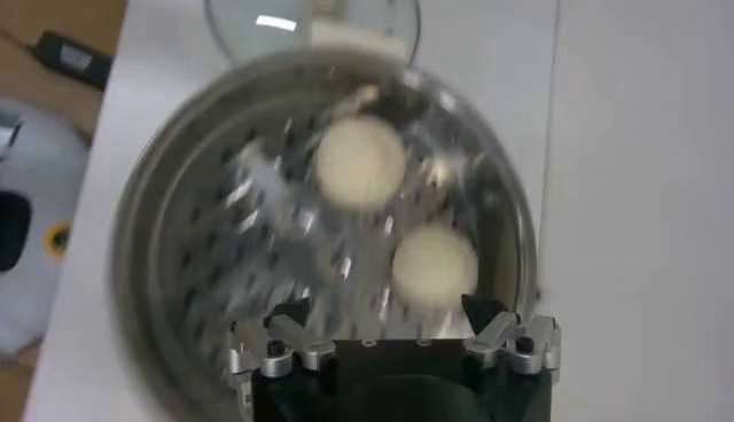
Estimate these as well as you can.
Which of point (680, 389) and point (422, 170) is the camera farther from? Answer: point (680, 389)
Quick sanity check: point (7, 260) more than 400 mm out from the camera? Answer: yes
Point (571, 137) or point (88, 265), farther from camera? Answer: point (571, 137)
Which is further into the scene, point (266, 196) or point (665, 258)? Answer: point (665, 258)
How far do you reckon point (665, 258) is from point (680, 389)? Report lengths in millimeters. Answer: 205
